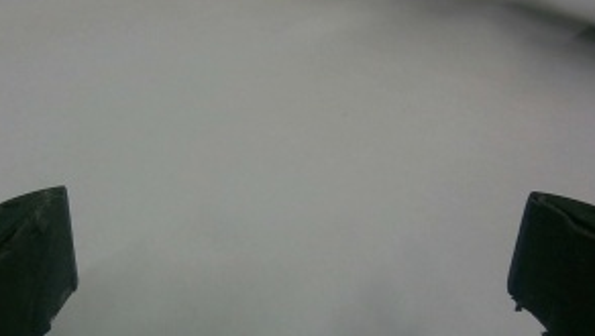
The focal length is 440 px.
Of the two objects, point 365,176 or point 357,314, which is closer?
point 357,314

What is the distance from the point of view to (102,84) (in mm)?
219

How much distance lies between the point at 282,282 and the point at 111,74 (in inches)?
5.81

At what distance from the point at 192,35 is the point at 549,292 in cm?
24.2

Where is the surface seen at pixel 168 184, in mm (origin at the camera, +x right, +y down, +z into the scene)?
(-54, 7, 178)

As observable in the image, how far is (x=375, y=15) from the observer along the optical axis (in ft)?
1.12

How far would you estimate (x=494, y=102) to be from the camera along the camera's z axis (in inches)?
10.82

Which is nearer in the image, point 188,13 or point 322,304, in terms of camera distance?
point 322,304

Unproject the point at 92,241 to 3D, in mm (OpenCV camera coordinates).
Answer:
(-74, 26, 151)

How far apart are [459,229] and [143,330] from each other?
0.13 metres

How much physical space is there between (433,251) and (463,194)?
42 mm

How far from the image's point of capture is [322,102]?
24.3 centimetres

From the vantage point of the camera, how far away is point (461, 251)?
18.3 cm

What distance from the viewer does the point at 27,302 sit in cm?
6.5

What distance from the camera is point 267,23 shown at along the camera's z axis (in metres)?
0.30

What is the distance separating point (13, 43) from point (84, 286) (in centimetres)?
16.8

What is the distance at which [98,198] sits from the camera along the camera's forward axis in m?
0.17

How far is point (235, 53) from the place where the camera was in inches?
10.40

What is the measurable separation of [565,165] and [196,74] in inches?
7.80

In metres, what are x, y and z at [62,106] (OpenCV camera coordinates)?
(-0.112, -0.029, 0.200)

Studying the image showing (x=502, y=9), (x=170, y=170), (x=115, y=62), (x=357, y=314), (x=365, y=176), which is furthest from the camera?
(x=502, y=9)

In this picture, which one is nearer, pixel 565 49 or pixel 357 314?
pixel 357 314

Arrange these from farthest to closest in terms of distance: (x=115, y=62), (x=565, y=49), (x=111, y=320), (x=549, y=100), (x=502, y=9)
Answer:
(x=502, y=9) → (x=565, y=49) → (x=549, y=100) → (x=115, y=62) → (x=111, y=320)
